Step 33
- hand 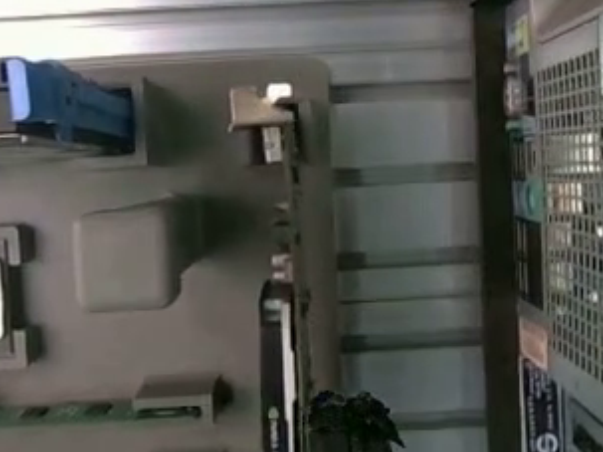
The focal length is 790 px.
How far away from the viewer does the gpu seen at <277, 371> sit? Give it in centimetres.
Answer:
Somewhere near 29.8 cm.
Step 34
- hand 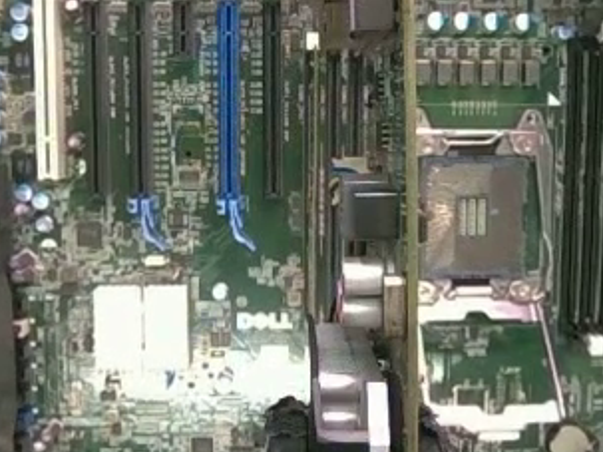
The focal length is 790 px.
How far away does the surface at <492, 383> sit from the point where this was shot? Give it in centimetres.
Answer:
The camera is 38.6 cm from the surface at <492, 383>.
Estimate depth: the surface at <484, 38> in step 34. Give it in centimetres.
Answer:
36.3 cm or so.
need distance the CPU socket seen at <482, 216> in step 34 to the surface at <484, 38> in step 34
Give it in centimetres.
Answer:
Approximately 8.4 cm.
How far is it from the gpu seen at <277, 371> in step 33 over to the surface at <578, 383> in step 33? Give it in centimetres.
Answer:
Approximately 11.1 cm.
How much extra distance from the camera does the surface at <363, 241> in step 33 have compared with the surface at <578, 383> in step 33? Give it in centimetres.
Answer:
By about 8.8 cm.
